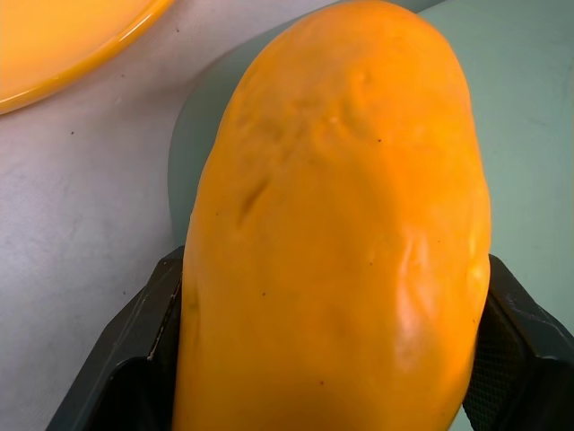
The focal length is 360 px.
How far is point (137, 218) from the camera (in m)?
0.106
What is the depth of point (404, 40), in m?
0.065
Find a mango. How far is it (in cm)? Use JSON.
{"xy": [333, 224], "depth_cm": 5.4}
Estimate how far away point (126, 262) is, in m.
0.102
